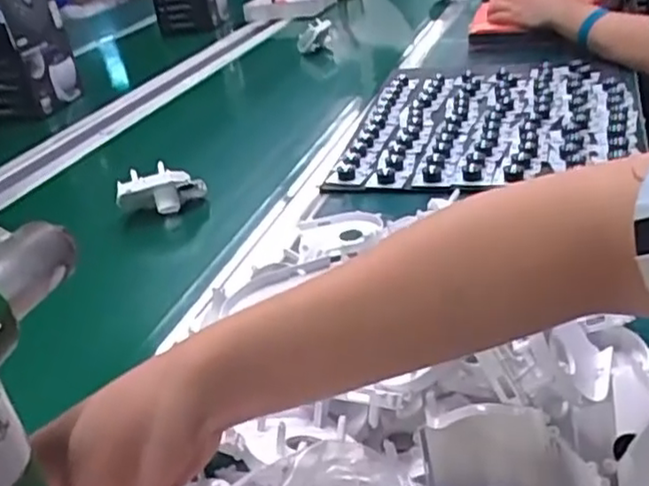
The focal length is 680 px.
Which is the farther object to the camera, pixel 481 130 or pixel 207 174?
pixel 207 174

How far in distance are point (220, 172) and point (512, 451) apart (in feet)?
3.737

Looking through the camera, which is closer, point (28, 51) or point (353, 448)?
point (353, 448)

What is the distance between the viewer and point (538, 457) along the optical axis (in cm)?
36.0

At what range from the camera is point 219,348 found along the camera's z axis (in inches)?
11.34

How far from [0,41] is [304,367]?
1.049m

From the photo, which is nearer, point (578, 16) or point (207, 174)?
point (578, 16)

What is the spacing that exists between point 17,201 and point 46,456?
35.29 inches

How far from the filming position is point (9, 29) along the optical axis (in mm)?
1126

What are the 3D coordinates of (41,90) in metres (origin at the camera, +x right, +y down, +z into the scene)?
(-0.497, -0.269, 1.203)

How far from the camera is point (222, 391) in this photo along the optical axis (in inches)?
11.44

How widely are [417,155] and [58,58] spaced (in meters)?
0.713

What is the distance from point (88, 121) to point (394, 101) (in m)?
0.496

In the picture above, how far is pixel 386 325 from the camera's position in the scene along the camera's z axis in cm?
31.2

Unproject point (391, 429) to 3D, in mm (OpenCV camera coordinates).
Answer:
(43, 120, 439)

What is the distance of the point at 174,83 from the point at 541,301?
1.024 metres

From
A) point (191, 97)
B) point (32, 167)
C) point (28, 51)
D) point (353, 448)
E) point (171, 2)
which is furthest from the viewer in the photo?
point (171, 2)

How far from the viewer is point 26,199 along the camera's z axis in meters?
1.112

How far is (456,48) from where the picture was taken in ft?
4.089

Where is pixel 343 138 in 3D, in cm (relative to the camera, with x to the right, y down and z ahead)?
(2.5, -13.9, 91.6)

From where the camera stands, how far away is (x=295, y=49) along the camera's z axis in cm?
130.6

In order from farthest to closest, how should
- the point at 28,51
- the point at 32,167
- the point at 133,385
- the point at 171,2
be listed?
the point at 171,2 > the point at 28,51 > the point at 32,167 > the point at 133,385

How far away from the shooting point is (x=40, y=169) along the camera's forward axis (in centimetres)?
106.6
